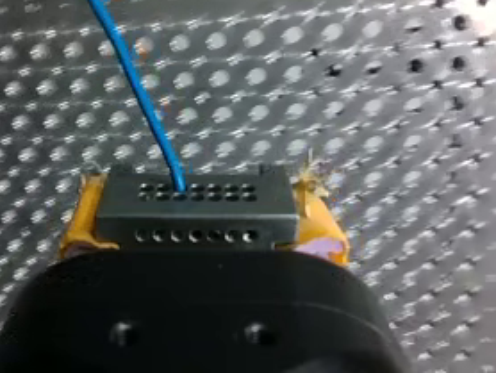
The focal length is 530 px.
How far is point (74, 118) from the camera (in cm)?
31.3
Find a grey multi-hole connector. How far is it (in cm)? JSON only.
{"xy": [234, 209], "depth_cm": 12.0}
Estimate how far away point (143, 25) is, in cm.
29.0
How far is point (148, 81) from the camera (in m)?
0.297
